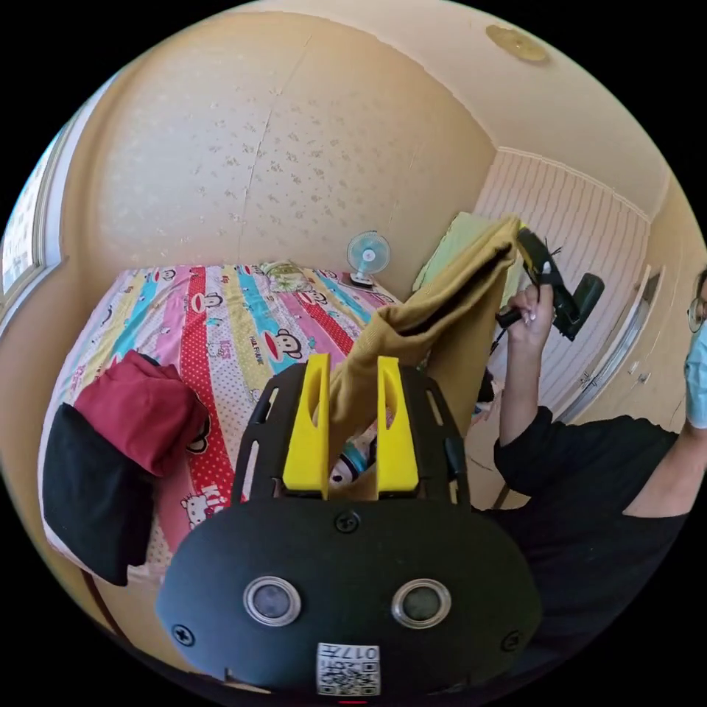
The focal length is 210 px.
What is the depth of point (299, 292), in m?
1.24
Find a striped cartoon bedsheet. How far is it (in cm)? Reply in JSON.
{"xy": [224, 330], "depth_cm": 74.6}
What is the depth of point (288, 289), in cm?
122.3
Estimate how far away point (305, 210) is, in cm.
128.8
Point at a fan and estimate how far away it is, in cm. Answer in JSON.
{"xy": [369, 251], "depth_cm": 148.3}
